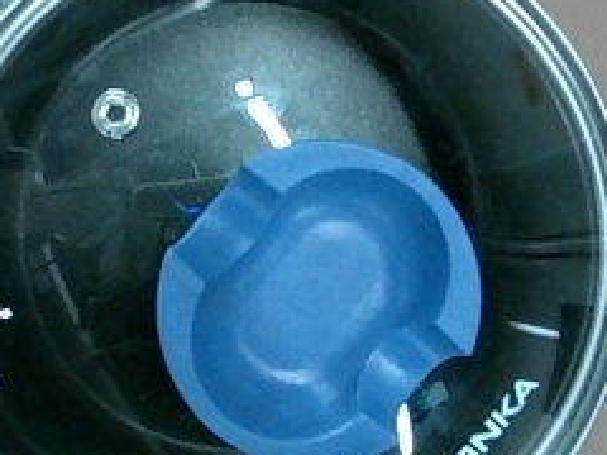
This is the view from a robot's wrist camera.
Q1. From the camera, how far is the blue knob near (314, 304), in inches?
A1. 7.3in

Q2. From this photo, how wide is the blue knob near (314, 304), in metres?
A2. 0.052m

